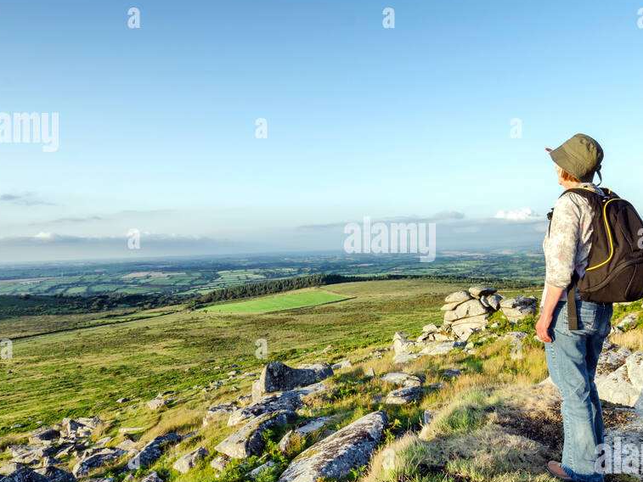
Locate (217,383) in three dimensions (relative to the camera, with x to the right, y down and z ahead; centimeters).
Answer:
(-805, 1175, 3385)

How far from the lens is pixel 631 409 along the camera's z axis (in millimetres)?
6345

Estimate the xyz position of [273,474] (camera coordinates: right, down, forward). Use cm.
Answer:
(-71, 384, 648)

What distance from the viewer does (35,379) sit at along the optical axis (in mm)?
55788

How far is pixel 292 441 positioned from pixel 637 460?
19.8 feet

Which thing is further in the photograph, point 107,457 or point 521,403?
point 107,457

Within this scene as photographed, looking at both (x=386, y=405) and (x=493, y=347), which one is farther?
(x=493, y=347)

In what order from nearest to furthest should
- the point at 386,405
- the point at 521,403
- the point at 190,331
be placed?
1. the point at 521,403
2. the point at 386,405
3. the point at 190,331

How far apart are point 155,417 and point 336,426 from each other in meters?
18.2

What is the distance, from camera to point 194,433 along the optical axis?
1396 centimetres

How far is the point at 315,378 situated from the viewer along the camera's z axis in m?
18.6

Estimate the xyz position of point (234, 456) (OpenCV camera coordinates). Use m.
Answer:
(-1.66, 4.41, 8.24)

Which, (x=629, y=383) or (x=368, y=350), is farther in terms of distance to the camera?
(x=368, y=350)

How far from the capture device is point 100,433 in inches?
855

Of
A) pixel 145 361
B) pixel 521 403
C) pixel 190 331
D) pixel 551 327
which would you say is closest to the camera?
pixel 551 327

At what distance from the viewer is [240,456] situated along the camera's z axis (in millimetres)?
8058

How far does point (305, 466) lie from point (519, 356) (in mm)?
9970

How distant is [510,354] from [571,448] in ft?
37.6

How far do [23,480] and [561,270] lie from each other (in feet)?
39.7

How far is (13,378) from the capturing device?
59072 millimetres

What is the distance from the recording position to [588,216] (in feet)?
12.0

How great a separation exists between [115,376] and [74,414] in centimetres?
2029

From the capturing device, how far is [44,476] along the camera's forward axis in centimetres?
1031
